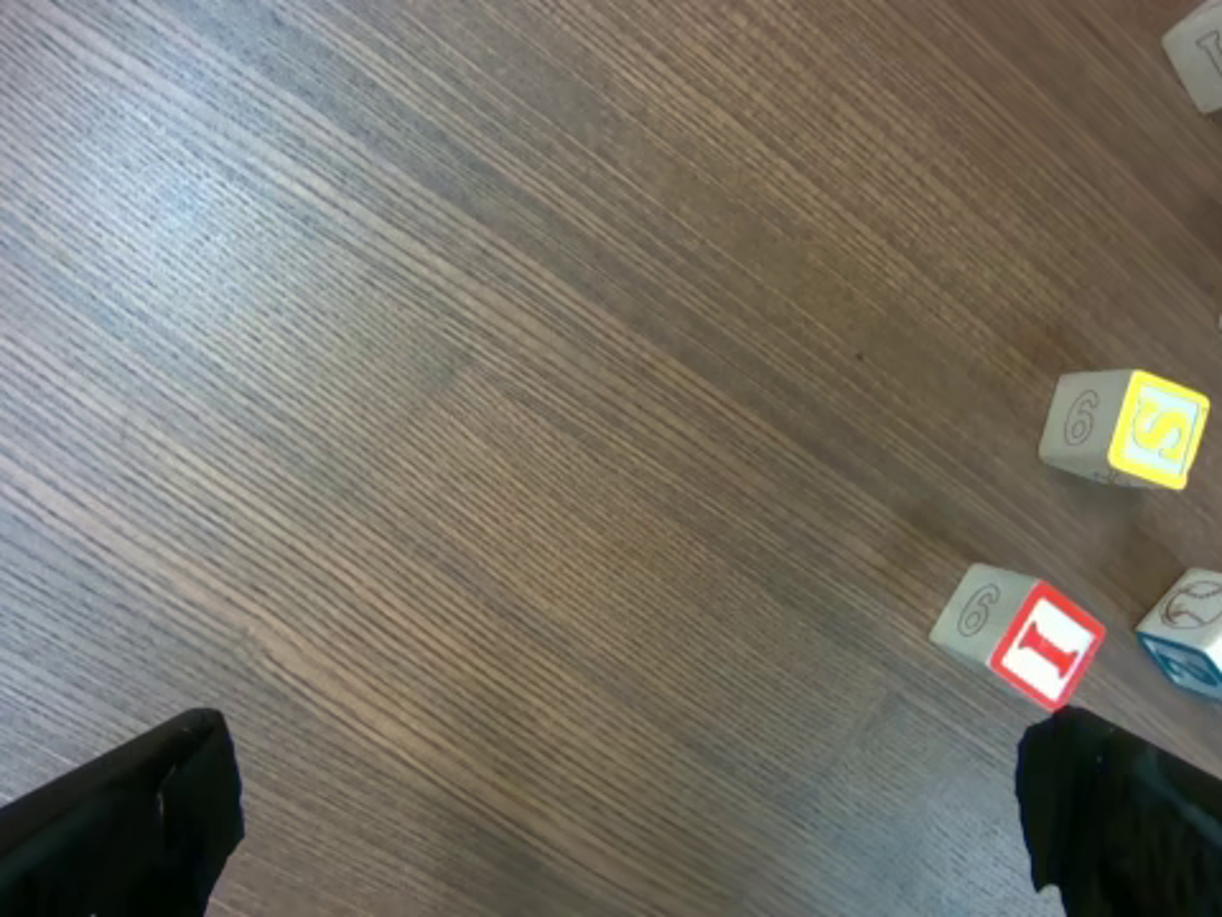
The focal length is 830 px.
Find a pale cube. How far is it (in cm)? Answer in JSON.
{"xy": [1220, 635], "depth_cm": 25.3}
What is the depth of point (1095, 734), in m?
0.085
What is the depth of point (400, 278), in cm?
22.4
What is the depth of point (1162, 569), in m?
0.281
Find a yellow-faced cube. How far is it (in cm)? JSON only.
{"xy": [1126, 424], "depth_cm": 24.0}
